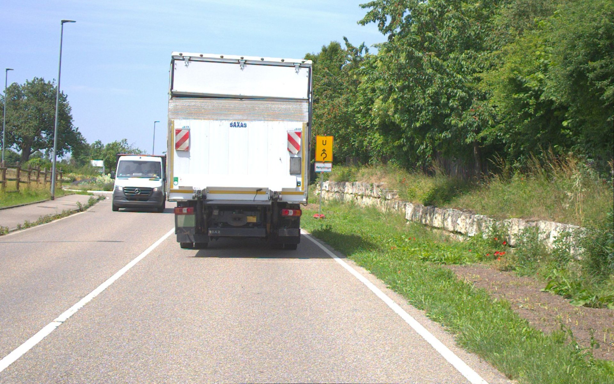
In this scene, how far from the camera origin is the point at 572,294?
1510 cm

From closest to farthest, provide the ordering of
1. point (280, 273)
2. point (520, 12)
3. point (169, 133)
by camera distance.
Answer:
point (280, 273) < point (169, 133) < point (520, 12)

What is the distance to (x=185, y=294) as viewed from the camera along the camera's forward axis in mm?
13929

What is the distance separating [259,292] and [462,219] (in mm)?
12702

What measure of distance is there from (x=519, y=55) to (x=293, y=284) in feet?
38.2

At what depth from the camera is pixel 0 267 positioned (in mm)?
16835

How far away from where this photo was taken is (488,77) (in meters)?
25.4

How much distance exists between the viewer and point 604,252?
15.1m

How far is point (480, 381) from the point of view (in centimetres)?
821

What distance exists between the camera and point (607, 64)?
1847cm

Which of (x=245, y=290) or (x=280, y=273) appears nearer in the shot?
(x=245, y=290)

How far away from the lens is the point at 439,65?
2949 centimetres

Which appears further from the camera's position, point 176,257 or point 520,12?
point 520,12

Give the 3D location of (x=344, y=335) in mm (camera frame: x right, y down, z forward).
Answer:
(386, 1418, 10628)

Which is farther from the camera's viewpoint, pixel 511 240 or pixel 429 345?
pixel 511 240

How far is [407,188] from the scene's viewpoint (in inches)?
1520

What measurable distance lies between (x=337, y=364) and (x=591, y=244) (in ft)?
23.7

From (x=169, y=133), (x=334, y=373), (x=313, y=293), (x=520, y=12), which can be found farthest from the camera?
(x=520, y=12)

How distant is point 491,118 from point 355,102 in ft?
81.1

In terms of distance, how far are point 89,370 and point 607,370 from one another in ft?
13.0

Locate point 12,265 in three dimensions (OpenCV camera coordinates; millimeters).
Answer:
(-4635, 1218, 17363)

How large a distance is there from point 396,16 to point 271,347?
21.1 metres

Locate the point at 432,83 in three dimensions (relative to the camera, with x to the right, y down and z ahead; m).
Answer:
(3.33, -2.71, 28.62)
